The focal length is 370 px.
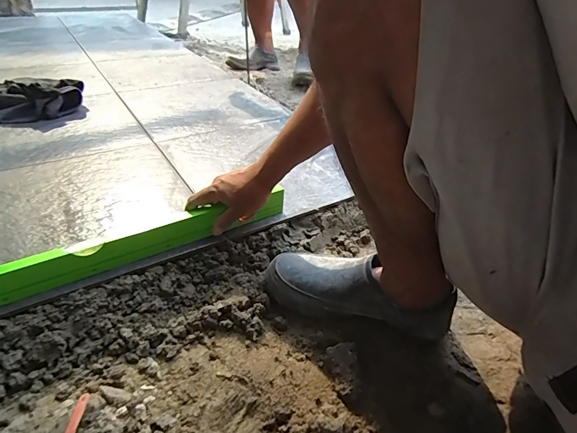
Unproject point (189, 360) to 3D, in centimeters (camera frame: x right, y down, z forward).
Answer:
(-12.4, 18.2, 46.5)

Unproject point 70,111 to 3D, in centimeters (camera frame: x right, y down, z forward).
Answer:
(-57.7, -27.8, 98.2)

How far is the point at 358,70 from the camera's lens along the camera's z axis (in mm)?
248

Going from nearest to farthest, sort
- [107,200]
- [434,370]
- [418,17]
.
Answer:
[418,17], [434,370], [107,200]

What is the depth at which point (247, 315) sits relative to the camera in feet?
1.618

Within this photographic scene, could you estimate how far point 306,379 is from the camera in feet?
1.505

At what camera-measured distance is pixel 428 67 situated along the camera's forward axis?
0.715 ft

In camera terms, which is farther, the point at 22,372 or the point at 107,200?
the point at 107,200

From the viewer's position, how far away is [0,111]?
91.6cm

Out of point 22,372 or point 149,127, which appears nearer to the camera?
point 22,372

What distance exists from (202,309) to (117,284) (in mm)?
119

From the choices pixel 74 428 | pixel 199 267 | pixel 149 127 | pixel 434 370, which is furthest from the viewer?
pixel 149 127

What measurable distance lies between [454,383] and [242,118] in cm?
78.1

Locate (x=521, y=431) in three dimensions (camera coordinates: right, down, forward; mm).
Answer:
(286, 264, 447)

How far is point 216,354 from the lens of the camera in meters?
0.470

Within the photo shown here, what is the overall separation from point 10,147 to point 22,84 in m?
0.239

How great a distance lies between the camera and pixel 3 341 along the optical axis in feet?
1.444

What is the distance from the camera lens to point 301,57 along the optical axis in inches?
54.15

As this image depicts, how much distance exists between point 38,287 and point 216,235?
0.779ft

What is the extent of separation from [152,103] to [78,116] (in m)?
0.192

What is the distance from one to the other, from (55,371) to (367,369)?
1.250ft

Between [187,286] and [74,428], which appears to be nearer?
[74,428]

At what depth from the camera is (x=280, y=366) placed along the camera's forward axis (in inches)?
18.29
